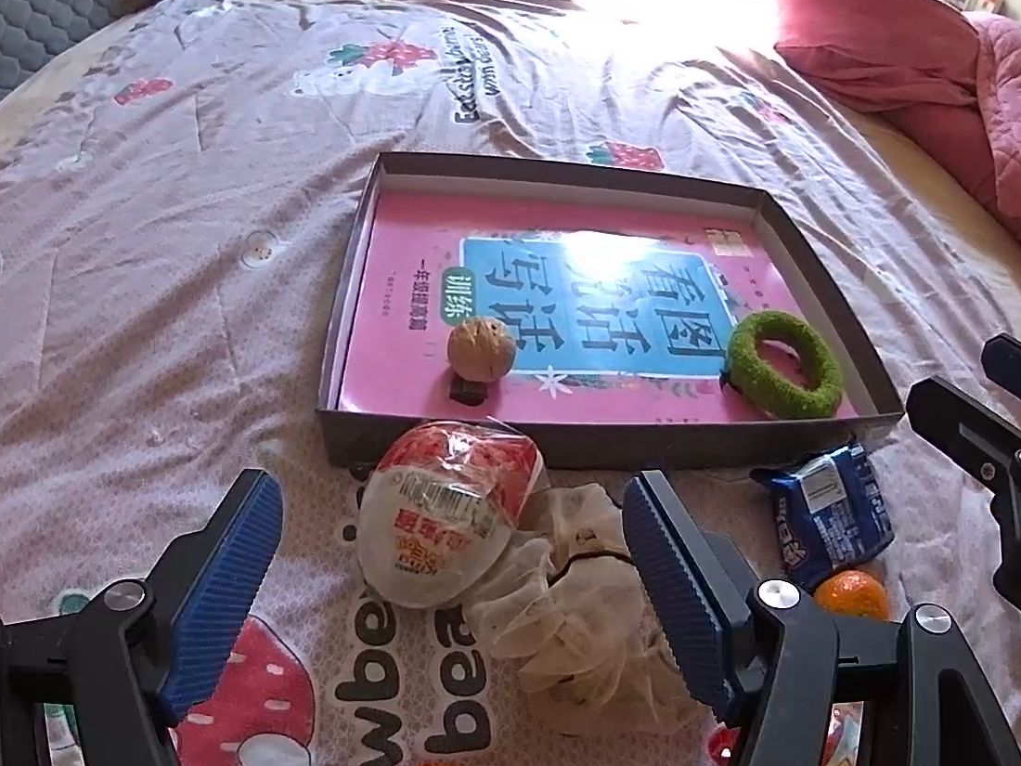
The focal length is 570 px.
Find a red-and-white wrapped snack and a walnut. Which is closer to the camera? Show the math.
Red-and-white wrapped snack: pixel (444, 512), depth ≈ 18.0 cm
Walnut: pixel (482, 348), depth ≈ 26.5 cm
Compare the depths: 18.0 < 26.5
Answer: red-and-white wrapped snack
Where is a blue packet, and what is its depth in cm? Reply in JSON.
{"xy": [828, 512], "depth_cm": 20.5}
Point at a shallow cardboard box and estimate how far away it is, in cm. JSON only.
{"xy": [828, 285], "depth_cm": 32.2}
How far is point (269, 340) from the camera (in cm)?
29.1
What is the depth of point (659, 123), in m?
0.520
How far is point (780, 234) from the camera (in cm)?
37.8
